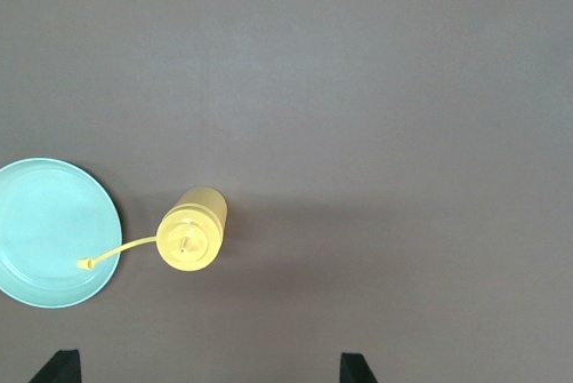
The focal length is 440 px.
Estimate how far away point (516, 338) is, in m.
0.603
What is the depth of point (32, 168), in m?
0.564
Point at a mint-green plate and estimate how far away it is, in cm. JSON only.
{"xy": [41, 215], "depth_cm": 58.1}
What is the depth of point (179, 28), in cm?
54.5
